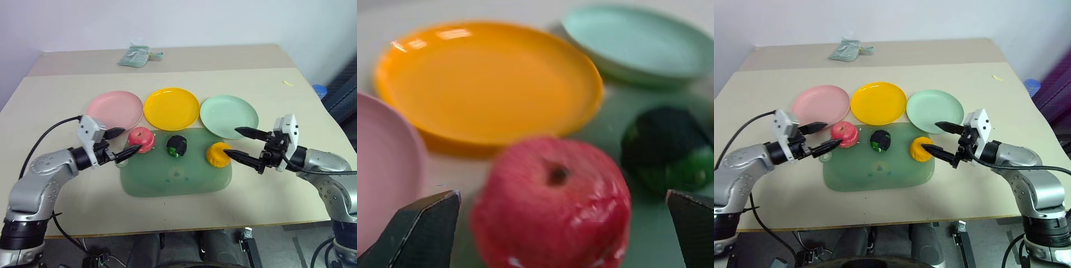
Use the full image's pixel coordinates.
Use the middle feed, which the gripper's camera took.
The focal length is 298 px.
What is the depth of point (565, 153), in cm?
13.2
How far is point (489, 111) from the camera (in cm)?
25.4
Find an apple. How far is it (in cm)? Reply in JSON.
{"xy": [551, 215], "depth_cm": 11.1}
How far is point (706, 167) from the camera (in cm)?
17.9
